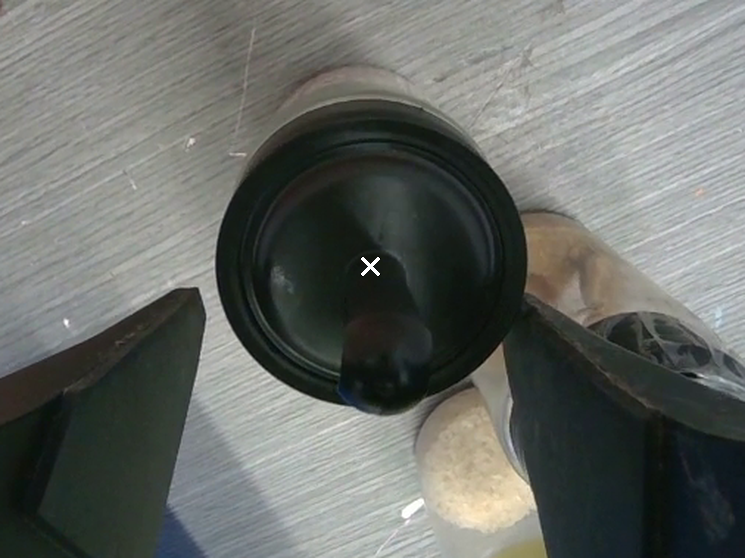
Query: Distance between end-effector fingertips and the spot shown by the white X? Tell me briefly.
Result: The gap is 3.3 cm.
